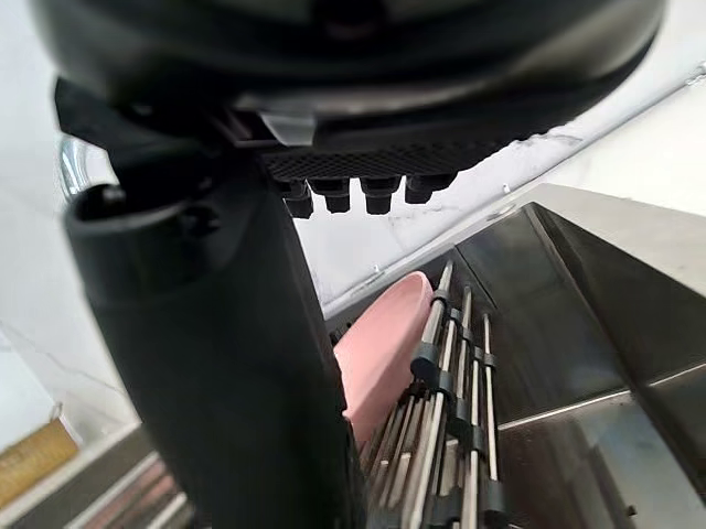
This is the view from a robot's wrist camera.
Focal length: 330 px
The distance from the camera to the point at x=72, y=360 is 32.3 inches.
The point at x=356, y=495 and the point at x=120, y=269 are 3.0 inches apart.
Between the point at x=588, y=153 and the point at x=72, y=360, the distance is 44.0 inches.
Judging by eye, the point at x=436, y=213 is 18.3 inches from the camera.
Seen from the camera, the point at x=588, y=153 lies further off than the point at x=120, y=269 by about 13.2 inches.
As the crow flies, the point at x=265, y=396 to the point at x=436, y=213 is 17.2 inches.
